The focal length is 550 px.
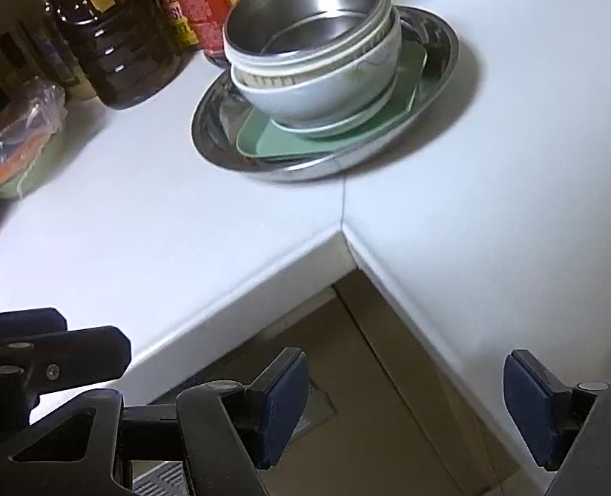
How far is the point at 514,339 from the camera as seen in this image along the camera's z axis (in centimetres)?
25.5

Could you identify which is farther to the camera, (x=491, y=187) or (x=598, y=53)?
(x=598, y=53)

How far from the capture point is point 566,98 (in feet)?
1.144

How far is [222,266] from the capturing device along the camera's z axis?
367 millimetres

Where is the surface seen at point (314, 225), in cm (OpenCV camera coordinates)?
(0.5, -1.5, 36.0)

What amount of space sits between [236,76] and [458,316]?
0.218 m

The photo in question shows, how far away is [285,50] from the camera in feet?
1.329

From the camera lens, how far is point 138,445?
3.45 inches

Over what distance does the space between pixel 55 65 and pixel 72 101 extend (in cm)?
6.9

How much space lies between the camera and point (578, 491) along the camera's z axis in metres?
0.059

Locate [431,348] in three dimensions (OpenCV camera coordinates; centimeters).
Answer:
(6.4, 5.2, 27.4)

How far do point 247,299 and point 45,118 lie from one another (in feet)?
1.111

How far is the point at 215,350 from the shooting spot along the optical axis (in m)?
0.364

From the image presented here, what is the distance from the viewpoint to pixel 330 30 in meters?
0.394

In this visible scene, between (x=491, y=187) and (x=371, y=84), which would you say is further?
(x=371, y=84)

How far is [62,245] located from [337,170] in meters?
0.268

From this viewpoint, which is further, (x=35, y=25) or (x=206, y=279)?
(x=35, y=25)

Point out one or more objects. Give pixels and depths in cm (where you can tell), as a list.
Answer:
- round steel plate (219, 139): 42.6 cm
- white bowl (326, 90): 34.4 cm
- steel bowl (308, 12): 39.4 cm
- green square plate (274, 142)
